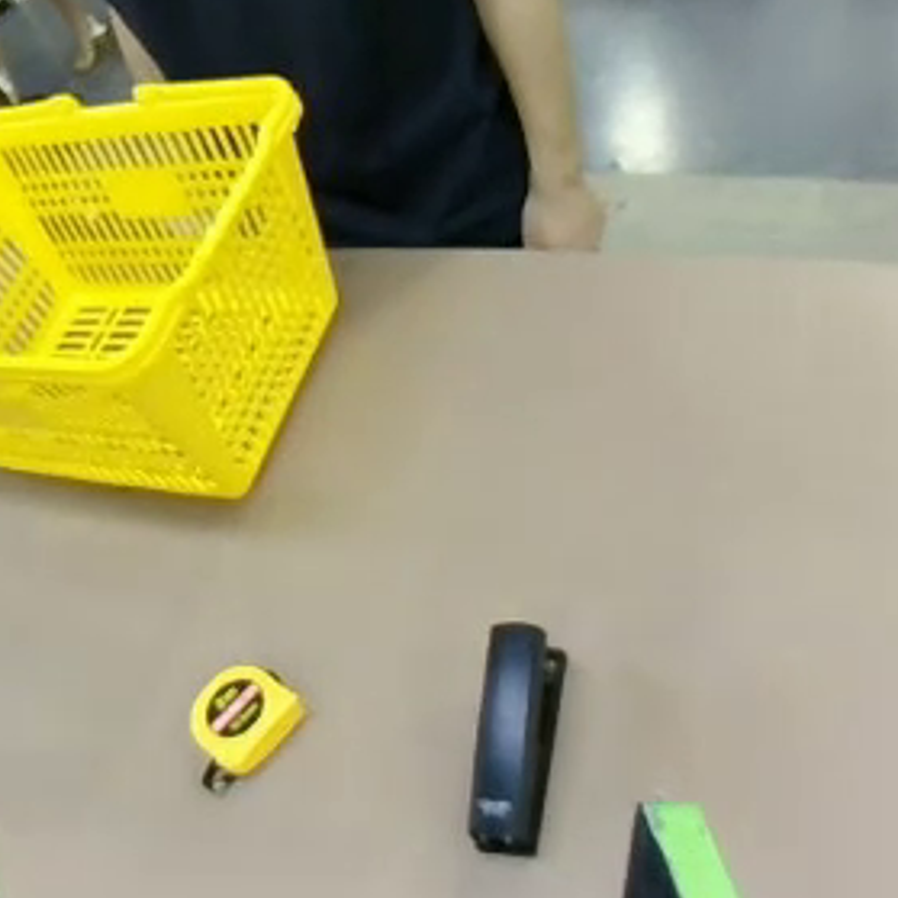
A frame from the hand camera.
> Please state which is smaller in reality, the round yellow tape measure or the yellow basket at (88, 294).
the round yellow tape measure
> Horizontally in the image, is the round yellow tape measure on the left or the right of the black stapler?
left
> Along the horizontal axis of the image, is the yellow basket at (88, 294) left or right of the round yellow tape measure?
left
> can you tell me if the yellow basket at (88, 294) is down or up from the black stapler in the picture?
up
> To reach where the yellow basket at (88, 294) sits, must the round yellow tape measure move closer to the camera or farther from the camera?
farther
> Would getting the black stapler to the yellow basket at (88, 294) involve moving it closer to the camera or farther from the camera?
farther
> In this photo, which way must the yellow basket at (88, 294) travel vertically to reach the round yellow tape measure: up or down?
down
